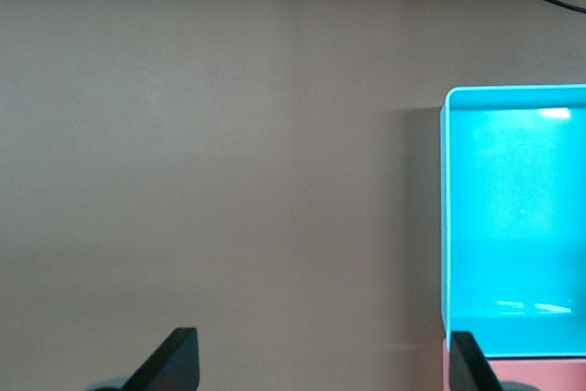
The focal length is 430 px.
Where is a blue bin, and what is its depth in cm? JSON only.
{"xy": [548, 166], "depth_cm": 59.3}
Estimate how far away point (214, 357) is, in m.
0.628
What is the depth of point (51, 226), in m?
0.624
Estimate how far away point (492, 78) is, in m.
0.589
